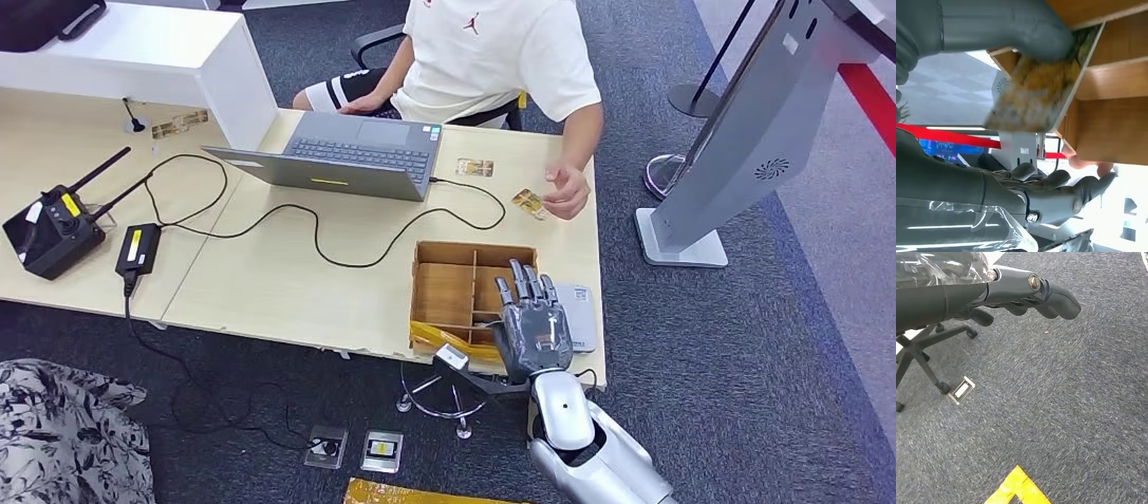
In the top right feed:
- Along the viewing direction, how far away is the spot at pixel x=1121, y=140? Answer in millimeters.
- 216 millimeters
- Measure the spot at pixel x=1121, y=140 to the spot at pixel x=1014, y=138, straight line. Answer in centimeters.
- 97.2 centimeters
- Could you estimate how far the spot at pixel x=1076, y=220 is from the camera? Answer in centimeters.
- 550.5 centimeters
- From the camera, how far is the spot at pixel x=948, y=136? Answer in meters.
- 0.992 meters
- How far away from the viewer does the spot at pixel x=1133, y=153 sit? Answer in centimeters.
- 20.4 centimeters
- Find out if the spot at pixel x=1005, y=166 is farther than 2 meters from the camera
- no
